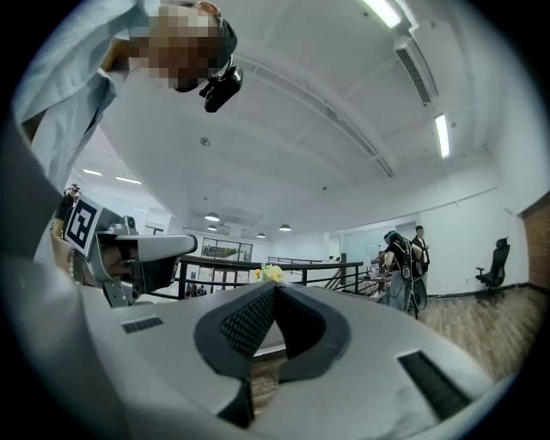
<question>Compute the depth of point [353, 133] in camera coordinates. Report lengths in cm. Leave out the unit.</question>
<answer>214.6</answer>
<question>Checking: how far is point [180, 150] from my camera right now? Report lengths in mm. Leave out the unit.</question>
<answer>2711</answer>
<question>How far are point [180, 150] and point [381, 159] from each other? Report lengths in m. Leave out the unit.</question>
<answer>5.049</answer>
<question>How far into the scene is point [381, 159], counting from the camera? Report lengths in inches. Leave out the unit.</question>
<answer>97.5</answer>
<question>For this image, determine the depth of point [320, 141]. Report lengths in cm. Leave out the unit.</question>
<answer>262.1</answer>
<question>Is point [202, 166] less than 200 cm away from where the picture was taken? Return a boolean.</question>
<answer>False</answer>
